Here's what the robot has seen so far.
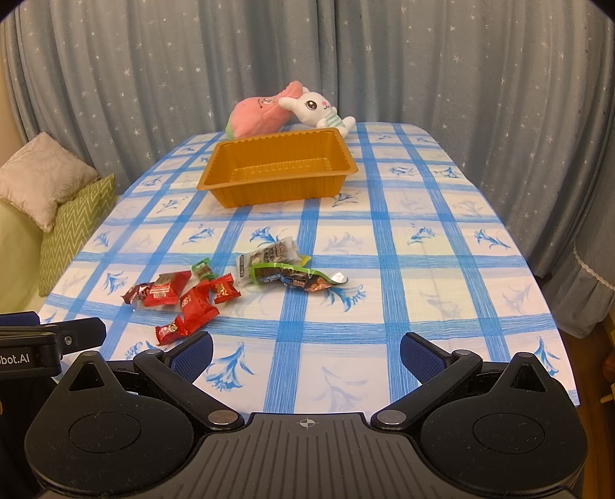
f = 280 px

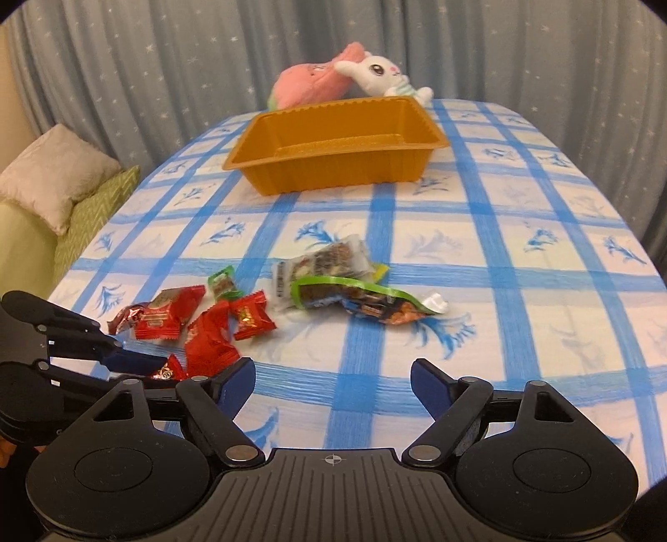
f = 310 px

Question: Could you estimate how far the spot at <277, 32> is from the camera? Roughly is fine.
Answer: 25 in

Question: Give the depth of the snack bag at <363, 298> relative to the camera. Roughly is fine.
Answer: 9 in

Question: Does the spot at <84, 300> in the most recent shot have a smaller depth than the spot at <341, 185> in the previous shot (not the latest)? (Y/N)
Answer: Y

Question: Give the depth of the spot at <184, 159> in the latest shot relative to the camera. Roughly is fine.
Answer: 22 in

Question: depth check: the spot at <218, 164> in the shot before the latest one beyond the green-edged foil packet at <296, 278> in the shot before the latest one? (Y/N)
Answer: Y

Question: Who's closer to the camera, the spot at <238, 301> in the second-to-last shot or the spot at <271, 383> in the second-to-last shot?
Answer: the spot at <271, 383> in the second-to-last shot

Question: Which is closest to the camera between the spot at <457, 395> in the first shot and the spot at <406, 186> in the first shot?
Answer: the spot at <457, 395> in the first shot

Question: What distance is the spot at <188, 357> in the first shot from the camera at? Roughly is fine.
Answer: 4 in

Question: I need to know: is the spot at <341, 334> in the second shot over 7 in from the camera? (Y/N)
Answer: Y

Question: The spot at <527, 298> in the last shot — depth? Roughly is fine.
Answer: 9 in

